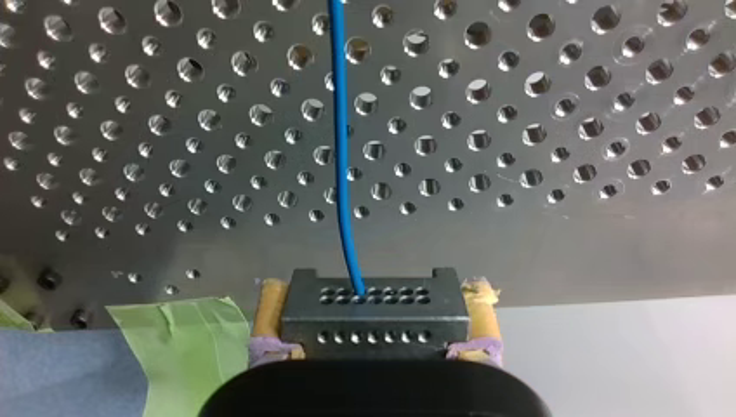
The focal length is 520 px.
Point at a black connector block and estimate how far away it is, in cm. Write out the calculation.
Position in the image: (374, 311)
Endpoints: (282, 312), (467, 312)
Size in pixels = 467 - 282 = 185 px
Real size ~ 3.9 cm
Depth = focal length * real size / size in pixels = 520 * 3.9 / 185 = 11.0 cm
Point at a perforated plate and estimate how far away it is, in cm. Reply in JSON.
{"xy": [563, 216], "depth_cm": 21.8}
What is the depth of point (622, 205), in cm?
21.3
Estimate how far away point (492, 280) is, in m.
0.246
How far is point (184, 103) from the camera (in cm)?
19.4
